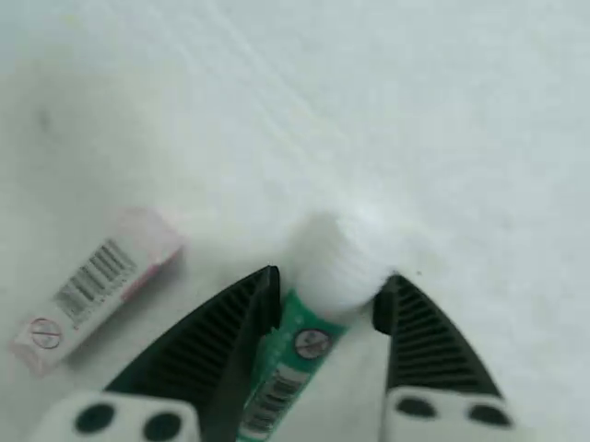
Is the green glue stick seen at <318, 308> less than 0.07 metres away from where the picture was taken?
No
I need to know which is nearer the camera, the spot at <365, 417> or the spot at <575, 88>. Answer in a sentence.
Comparing the spot at <365, 417> and the spot at <575, 88>, the smaller distance from the camera belongs to the spot at <575, 88>.
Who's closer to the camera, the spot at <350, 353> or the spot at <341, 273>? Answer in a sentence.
Comparing the spot at <350, 353> with the spot at <341, 273>, the nearer to the camera is the spot at <341, 273>.
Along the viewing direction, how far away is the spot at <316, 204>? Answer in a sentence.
The camera sees the spot at <316, 204> at a depth of 0.131 metres.
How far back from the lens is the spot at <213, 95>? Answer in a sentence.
In this image, the depth of the spot at <213, 95> is roughly 0.121 metres.
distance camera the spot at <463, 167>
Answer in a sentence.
The depth at the spot at <463, 167> is 0.121 metres.
